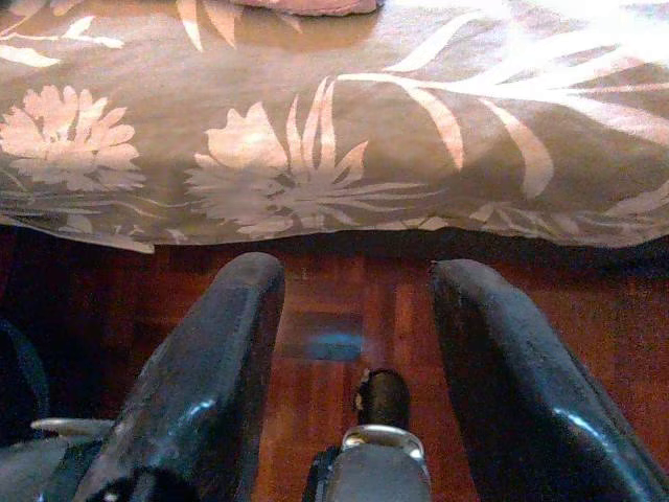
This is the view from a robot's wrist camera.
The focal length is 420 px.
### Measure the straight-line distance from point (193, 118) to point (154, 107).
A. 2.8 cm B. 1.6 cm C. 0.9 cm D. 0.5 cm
A

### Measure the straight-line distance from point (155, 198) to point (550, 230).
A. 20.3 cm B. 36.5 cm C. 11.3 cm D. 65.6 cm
B

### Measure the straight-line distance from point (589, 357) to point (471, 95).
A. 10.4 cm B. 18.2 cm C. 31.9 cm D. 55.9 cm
D

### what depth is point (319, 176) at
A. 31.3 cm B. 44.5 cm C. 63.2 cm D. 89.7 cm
A

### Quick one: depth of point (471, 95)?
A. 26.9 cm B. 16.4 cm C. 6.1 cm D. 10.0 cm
A

